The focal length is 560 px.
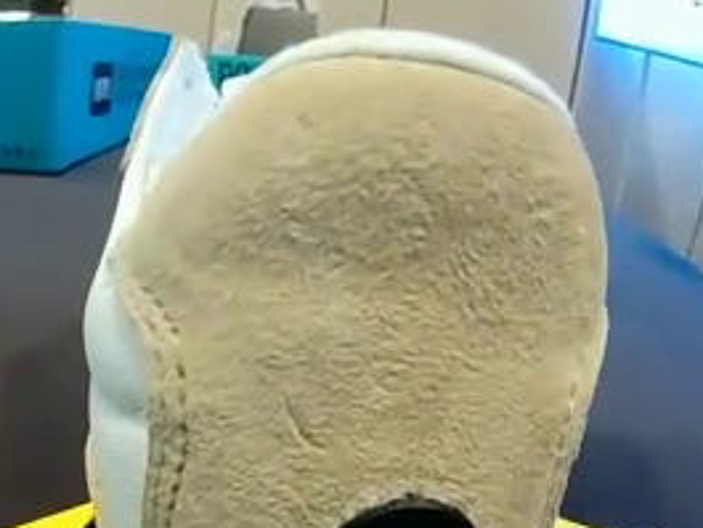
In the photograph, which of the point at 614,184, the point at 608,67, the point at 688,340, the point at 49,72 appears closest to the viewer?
the point at 688,340

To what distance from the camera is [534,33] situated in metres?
2.038

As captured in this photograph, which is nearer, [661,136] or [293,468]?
[293,468]

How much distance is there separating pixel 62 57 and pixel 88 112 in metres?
0.085

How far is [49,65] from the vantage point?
408mm

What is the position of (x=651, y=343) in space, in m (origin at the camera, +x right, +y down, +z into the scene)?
(0.184, 0.045, 0.306)

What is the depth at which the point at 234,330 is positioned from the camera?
61 mm

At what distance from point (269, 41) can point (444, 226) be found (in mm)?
1934

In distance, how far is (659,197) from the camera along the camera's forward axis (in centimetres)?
229.3

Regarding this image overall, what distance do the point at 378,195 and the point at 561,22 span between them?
2.327 metres

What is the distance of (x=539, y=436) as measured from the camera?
0.219ft

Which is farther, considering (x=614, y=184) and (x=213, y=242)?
(x=614, y=184)

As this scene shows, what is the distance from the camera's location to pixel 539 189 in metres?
0.064

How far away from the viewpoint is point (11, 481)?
131 mm

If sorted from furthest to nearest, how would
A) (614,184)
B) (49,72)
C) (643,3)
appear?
(614,184) → (643,3) → (49,72)

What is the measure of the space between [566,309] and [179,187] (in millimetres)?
49

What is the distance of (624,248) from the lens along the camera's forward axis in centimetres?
52.6

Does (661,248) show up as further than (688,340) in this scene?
Yes

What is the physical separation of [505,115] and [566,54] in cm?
231.1

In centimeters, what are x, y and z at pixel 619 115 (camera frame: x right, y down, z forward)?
(112.0, -62.7, 209.8)

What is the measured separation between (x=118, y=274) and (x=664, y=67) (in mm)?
2608

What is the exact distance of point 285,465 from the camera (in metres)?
0.061

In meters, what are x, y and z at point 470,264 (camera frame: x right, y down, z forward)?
(0.014, 0.000, 0.063)
